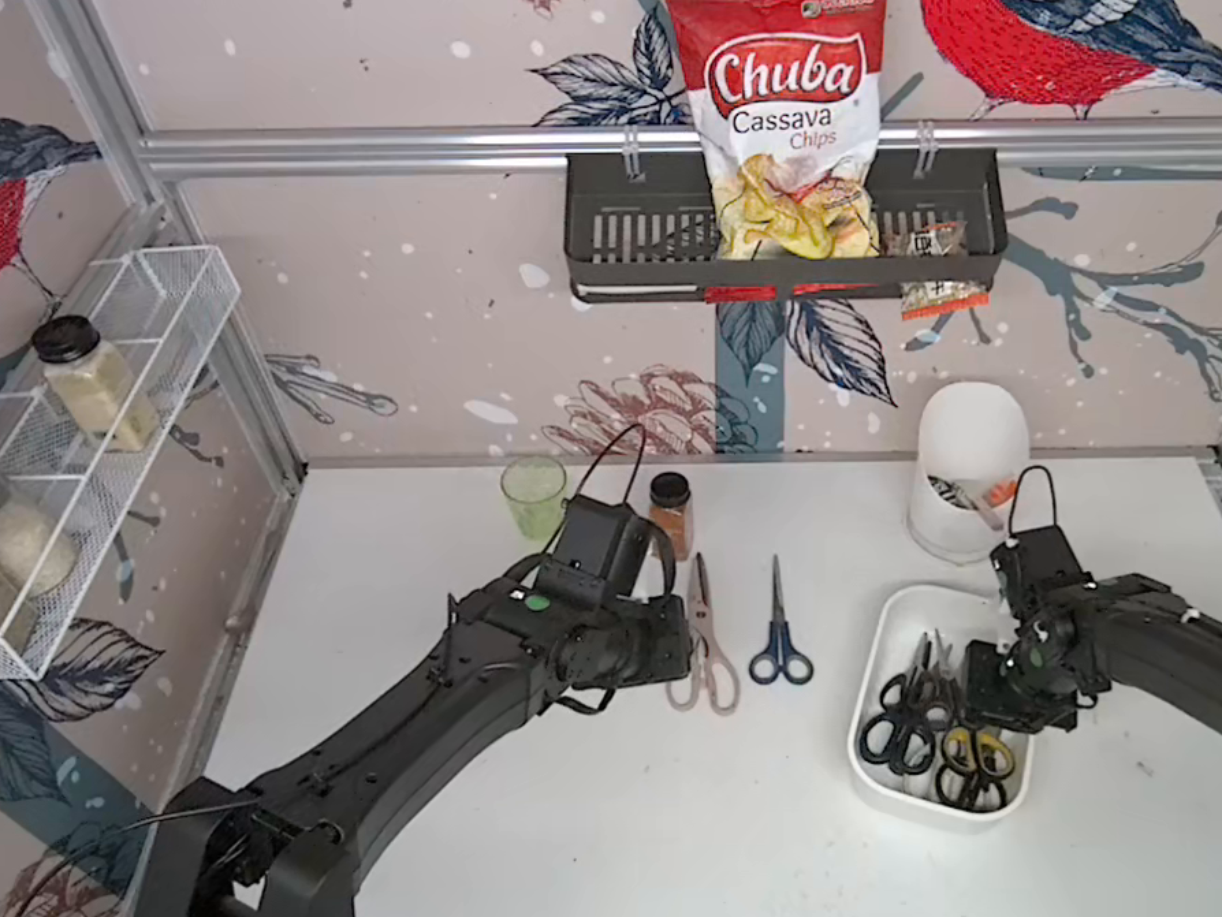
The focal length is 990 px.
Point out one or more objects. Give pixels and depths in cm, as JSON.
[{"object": "blue handled scissors", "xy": [781, 659], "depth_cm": 103.7}, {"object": "red Chuba chips bag", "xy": [785, 88], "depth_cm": 82.4}, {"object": "spice jar black lid", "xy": [82, 368], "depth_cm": 74.2}, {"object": "black grinder jar", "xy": [12, 530], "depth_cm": 68.1}, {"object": "small snack packet", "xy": [916, 298], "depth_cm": 91.0}, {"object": "white wire spice shelf", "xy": [111, 362], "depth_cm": 75.9}]
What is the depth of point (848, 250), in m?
0.897
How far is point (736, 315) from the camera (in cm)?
115.4
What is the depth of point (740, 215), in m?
0.894
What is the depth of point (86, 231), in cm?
93.1
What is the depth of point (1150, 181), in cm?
102.1
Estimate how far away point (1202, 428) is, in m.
1.256
